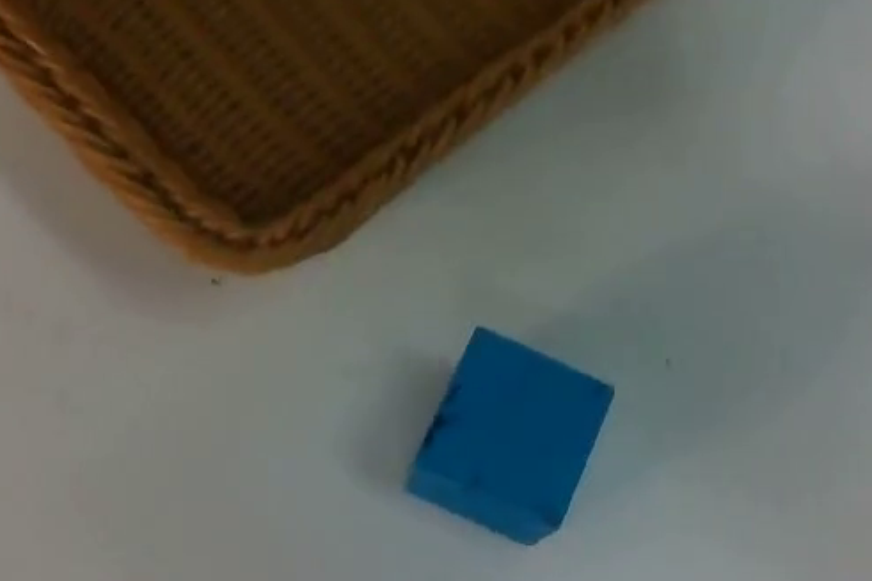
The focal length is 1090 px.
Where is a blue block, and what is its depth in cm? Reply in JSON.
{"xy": [512, 434], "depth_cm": 34.2}
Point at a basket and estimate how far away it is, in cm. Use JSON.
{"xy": [256, 77], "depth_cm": 41.1}
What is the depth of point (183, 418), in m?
0.375
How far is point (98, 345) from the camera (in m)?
0.380
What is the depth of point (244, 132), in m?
0.403
